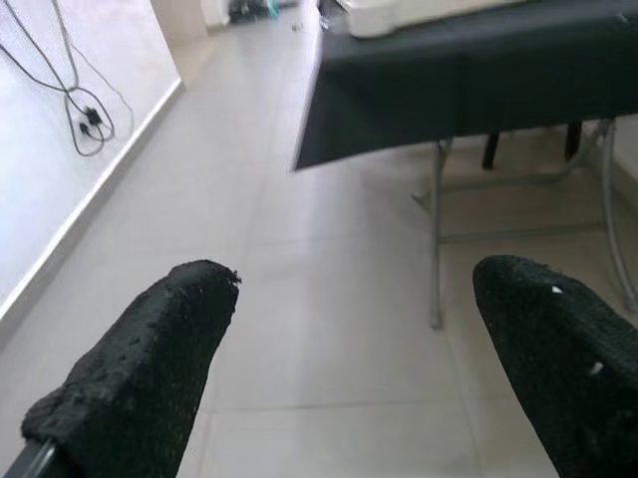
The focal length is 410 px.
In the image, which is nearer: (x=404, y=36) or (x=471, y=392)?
(x=404, y=36)

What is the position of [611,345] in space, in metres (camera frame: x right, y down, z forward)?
(0.044, 0.016, 0.061)

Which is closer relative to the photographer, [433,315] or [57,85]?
[433,315]

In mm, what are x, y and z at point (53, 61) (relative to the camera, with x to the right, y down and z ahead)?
(-966, -642, 1463)

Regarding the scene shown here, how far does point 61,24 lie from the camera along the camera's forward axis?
1512 mm

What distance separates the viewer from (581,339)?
2.54 inches

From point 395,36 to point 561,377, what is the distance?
0.505 meters

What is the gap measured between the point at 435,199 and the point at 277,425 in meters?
0.641

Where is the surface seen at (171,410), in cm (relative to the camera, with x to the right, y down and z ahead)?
(-2.5, 3.0, 6.9)

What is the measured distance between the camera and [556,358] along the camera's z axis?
0.069 m

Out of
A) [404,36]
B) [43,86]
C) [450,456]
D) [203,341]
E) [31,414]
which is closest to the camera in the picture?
[31,414]

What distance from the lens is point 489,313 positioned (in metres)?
0.095

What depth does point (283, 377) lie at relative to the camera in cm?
96.9

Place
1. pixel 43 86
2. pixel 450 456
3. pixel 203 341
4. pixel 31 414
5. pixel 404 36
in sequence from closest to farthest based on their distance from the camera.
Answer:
1. pixel 31 414
2. pixel 203 341
3. pixel 404 36
4. pixel 450 456
5. pixel 43 86

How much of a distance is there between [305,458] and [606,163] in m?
0.949

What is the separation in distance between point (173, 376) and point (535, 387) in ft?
0.217

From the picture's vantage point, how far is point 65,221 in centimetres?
148.4

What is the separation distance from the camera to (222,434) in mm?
896

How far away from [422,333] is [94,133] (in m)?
1.512

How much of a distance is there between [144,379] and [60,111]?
1.767m

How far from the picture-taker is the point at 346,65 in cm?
46.5

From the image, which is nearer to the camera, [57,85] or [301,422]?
[301,422]

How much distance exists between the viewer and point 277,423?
896 mm
